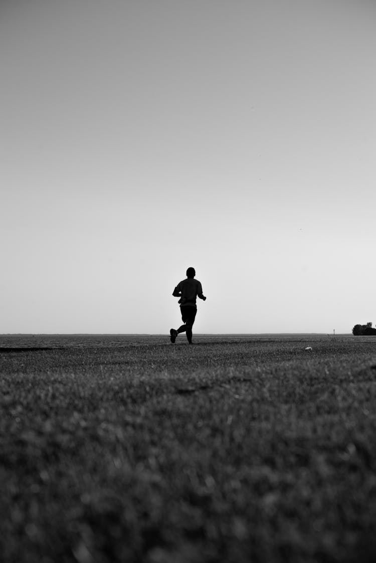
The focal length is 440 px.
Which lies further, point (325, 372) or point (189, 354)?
point (189, 354)

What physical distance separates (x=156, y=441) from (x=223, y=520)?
4.65ft

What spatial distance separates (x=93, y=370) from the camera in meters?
9.72

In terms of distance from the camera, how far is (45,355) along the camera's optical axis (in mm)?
14453

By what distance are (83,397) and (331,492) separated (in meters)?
3.79

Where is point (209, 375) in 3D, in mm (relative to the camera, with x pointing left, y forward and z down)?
(-346, 7180, 1534)

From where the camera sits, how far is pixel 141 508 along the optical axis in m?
2.62

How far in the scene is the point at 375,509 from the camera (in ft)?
7.95

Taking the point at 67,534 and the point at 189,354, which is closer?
the point at 67,534

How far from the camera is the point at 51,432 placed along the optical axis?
421cm

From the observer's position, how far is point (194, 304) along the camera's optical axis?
68.0 ft

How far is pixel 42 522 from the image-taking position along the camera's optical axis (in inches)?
101

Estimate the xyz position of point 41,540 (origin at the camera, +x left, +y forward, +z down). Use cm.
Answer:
(79, 237, 139)

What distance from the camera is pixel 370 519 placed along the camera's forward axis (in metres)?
2.33

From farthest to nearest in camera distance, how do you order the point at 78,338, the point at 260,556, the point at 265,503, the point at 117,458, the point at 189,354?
1. the point at 78,338
2. the point at 189,354
3. the point at 117,458
4. the point at 265,503
5. the point at 260,556

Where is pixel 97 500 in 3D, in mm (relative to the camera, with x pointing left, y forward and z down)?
(561, 2742, 1357)

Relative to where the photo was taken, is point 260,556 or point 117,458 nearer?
point 260,556

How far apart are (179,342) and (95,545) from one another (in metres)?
20.8

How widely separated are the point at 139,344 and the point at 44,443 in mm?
17828

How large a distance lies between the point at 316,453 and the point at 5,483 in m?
2.27

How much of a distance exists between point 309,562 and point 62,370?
29.3 feet

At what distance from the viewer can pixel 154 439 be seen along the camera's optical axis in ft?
12.5

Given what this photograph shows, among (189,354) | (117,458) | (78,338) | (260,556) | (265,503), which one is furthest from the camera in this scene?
(78,338)
